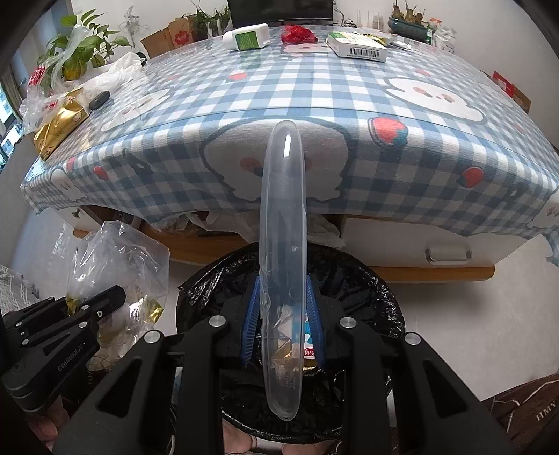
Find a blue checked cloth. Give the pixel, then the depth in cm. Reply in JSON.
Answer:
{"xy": [349, 147], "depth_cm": 12.1}

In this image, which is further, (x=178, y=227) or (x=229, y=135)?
(x=178, y=227)

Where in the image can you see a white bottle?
(248, 36)

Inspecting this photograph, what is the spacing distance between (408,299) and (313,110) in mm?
532

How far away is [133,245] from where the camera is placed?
0.14 meters

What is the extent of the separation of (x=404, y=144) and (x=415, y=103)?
0.06 meters

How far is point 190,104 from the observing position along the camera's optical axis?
154mm

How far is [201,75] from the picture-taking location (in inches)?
7.83

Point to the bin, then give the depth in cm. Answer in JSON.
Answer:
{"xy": [367, 300], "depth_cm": 27.4}

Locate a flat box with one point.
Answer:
[356,46]

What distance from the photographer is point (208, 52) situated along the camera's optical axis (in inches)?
11.37

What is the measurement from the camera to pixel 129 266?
0.14 m

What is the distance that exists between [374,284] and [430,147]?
19.7cm

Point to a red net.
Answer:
(297, 33)

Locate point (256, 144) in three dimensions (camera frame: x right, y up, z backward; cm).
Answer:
(-1.8, 5.3, -13.0)

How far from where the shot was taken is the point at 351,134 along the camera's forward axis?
0.12 m

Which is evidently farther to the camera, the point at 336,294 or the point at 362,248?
the point at 336,294

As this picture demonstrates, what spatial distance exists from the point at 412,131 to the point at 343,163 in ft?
0.17

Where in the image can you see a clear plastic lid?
[285,245]

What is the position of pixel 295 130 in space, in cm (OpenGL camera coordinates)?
(0.6, 5.6, -11.5)

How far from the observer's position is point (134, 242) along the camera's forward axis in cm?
14.0

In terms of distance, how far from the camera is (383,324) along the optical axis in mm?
239
